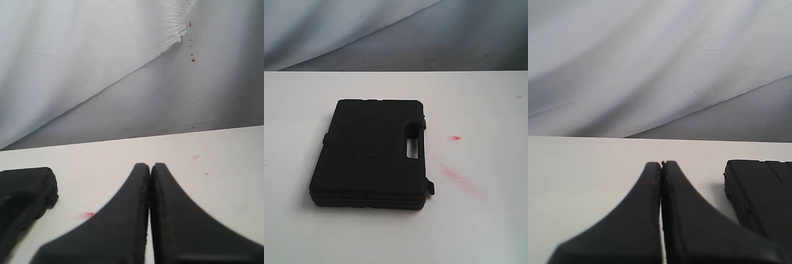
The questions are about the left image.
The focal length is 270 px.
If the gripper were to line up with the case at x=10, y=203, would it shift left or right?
left
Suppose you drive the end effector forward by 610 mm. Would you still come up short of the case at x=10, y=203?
no
